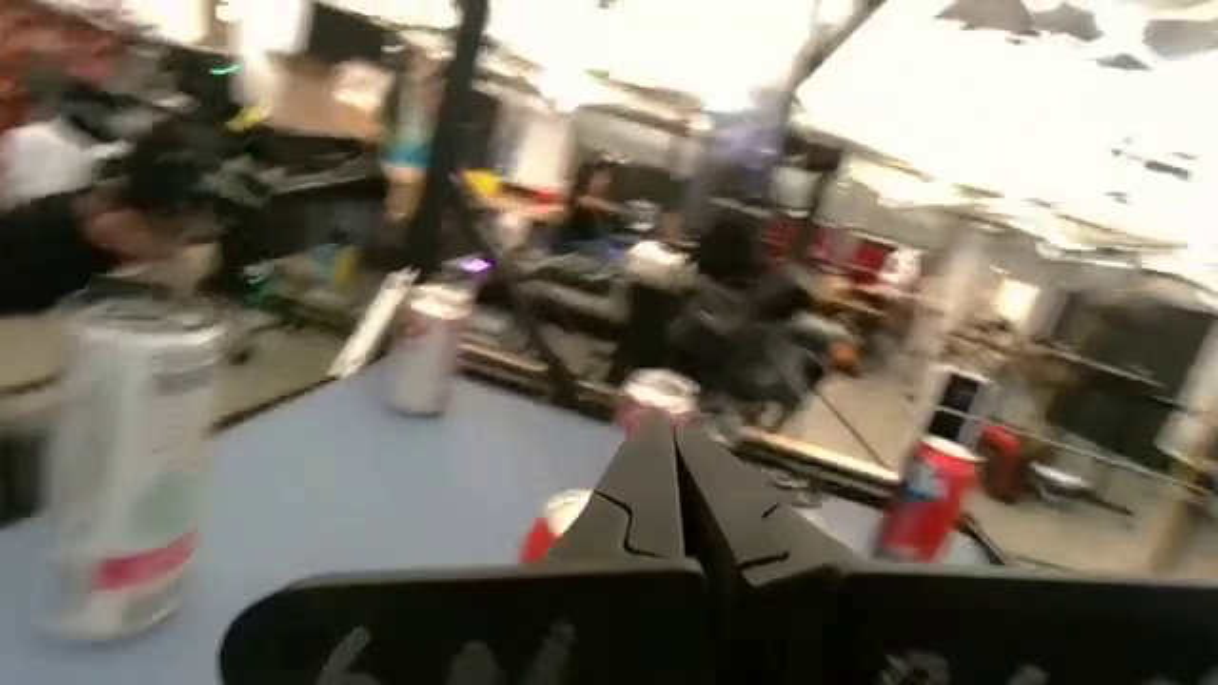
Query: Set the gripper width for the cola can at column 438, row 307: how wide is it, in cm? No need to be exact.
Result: about 6 centimetres
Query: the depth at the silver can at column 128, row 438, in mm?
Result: about 259 millimetres
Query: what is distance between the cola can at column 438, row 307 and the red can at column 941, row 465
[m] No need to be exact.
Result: about 0.50 metres
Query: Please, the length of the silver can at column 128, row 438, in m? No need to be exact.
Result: about 0.16 metres
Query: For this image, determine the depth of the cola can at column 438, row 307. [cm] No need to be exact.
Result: about 60 centimetres
